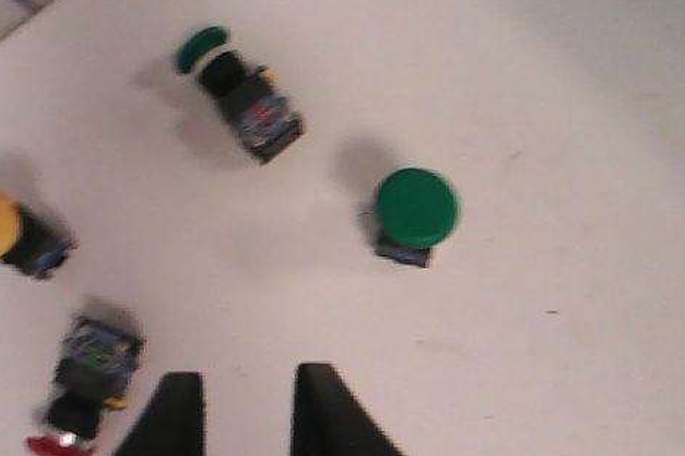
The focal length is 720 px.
open gripper how much for the green button at pixel (415, 203), in mm?
Answer: I'd say 37 mm.
